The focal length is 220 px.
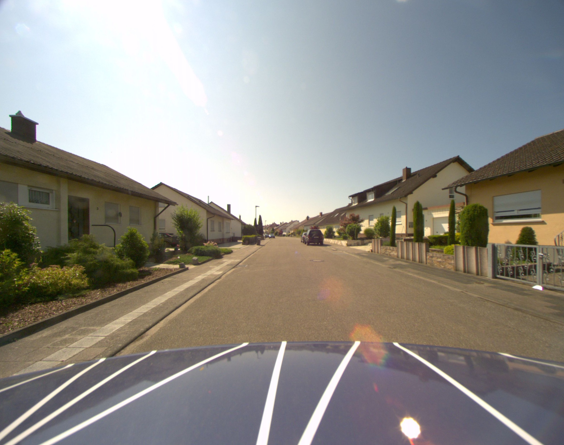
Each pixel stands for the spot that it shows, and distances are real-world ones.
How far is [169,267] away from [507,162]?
17313 mm

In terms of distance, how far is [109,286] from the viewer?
598cm

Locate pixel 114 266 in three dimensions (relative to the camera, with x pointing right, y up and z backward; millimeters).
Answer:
(-4786, -1283, -6189)

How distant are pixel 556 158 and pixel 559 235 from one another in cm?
290

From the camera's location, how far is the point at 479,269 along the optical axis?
6695 mm

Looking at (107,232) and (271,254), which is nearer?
(107,232)

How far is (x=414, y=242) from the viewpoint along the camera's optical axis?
10151 millimetres

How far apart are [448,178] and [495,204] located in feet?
46.1

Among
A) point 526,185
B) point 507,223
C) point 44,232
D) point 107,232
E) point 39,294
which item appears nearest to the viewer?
point 39,294

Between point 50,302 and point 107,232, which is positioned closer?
point 50,302

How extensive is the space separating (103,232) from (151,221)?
13.7 feet

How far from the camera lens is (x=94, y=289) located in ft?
18.7

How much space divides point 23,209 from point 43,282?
16.2ft

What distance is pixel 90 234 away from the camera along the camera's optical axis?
1063 centimetres

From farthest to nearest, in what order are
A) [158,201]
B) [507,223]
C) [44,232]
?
[158,201] → [507,223] → [44,232]

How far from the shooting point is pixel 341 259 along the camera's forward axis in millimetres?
11930

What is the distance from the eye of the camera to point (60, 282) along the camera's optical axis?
15.9 ft

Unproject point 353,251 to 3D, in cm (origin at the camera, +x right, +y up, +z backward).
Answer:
(522, -218, -1568)

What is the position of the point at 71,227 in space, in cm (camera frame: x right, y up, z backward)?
(-946, -26, -987)

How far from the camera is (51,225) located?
329 inches

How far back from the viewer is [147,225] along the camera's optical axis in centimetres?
1502

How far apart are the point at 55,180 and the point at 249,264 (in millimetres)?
8428
